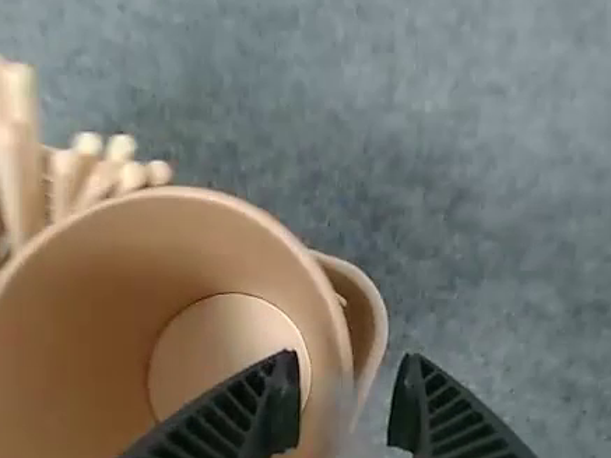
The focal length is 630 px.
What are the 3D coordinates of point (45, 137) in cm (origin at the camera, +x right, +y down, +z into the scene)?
(-13.1, -4.6, 32.9)

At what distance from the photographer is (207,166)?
0.322 m

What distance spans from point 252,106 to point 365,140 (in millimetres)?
60

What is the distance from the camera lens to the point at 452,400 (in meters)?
0.115

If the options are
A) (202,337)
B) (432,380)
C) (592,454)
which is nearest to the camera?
(432,380)

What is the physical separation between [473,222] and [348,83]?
96mm

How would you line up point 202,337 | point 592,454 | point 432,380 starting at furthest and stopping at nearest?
point 592,454, point 202,337, point 432,380

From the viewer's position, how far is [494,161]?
1.050ft

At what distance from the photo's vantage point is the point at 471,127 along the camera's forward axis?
32.4 centimetres

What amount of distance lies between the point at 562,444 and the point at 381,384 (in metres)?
0.090

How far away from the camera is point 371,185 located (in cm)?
31.8

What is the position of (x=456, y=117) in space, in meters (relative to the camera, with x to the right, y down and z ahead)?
(0.077, -0.057, 0.325)

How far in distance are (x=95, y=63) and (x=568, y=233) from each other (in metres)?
0.255

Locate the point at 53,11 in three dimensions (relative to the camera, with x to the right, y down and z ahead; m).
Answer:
(-0.131, -0.113, 0.341)

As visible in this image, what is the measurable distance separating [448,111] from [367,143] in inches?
1.79

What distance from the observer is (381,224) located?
31.4cm

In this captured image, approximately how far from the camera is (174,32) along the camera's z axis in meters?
0.336

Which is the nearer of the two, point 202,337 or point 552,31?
point 202,337

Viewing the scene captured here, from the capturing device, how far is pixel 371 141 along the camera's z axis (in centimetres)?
32.2

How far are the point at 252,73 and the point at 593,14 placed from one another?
183 millimetres

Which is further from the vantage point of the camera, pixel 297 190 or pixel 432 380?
pixel 297 190

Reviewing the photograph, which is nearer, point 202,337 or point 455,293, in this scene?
point 202,337

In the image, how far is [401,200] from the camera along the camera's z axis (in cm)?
31.7
